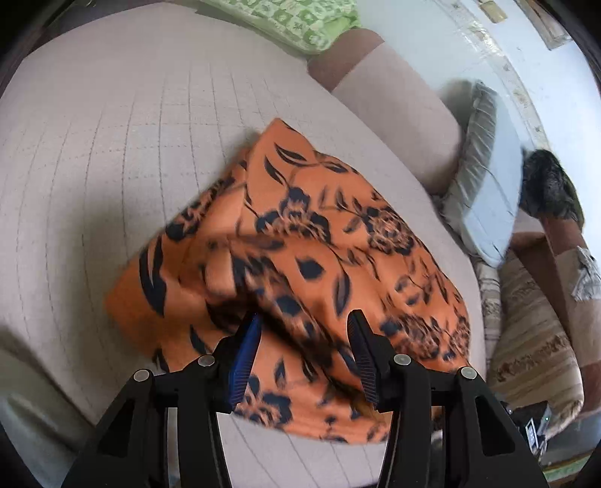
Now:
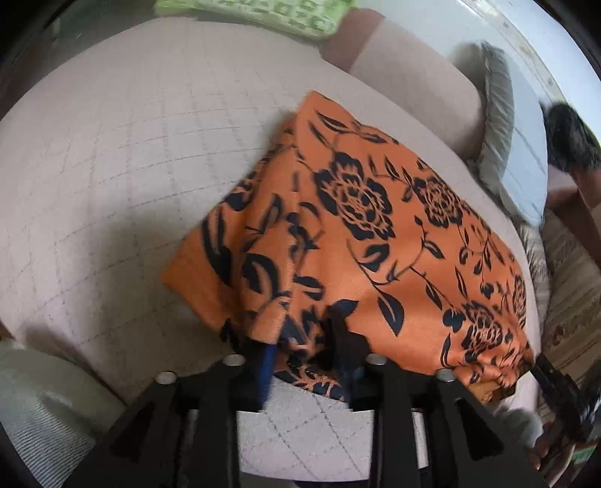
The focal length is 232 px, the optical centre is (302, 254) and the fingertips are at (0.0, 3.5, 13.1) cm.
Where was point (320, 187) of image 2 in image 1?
[261, 228]
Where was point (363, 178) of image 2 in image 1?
[307, 213]
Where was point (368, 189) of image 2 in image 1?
[310, 223]
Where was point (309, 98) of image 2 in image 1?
[271, 129]
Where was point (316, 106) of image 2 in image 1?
[277, 139]
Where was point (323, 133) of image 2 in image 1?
[278, 168]
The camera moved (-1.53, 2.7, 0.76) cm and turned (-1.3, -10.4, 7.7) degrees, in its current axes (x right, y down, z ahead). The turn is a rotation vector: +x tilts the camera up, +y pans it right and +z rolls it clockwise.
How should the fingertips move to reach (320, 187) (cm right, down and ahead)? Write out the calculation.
Match in image 1: (261, 228)
Lens distortion: small
Without the rotation = (261, 228) rotated by (1.3, 10.4, -7.7) degrees = (300, 226)
Parallax in y = 226 − 187 = 39 px
Pixels from centre = 226 − 254 = -28 px
Depth = (focal length × move down − pixels from centre × move ahead) / parallax = (232 × 2.7 − (-28) × 0.76) / 39 = (626.4 − (-21.28)) / 39 = 647.68 / 39 = 16.6 cm
Right of the camera ≈ 1.4 cm
Down from the camera ≈ -5.0 cm
Offset = (right, down, depth) − fingertips = (1.4, -5.0, 16.6) − (0.0, 3.5, 13.1) = (1.4, -8.5, 3.5) cm
Would the fingertips close on that exact spot? no
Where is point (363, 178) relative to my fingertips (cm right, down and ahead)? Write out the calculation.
Match in image 1: (307, 213)
Lens distortion: too large to triangulate
Depth ≈ 18.7 cm
Right of the camera ≈ 5.3 cm
Down from the camera ≈ -6.5 cm
Offset = (right, down, depth) − fingertips = (5.3, -6.5, 18.7) − (0.0, 3.5, 13.1) = (5.3, -10.0, 5.6) cm
Would the fingertips close on that exact spot? no
